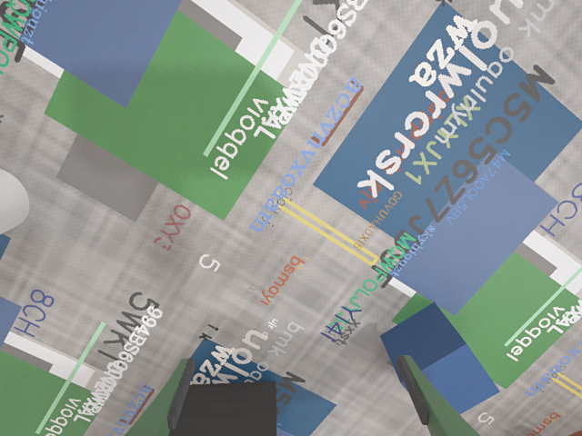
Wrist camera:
Of the spot at pixel column 574, row 192 and the spot at pixel column 426, row 20, the one farther from the camera is the spot at pixel column 574, row 192.
Taking depth into account, the spot at pixel column 557, row 50 and the block near column 440, row 358 are 127 mm apart.
The image puts the block near column 440, row 358 at a depth of 146 mm.
The spot at pixel column 557, row 50 is at a depth of 139 mm.
From the lens, the spot at pixel column 292, row 298 is about 169 mm away.
The distance from the spot at pixel column 135, row 155 to the spot at pixel column 574, row 192 is 185 mm.
Going straight from the spot at pixel column 511, row 24 to the spot at pixel column 426, row 20 covers 32 mm.
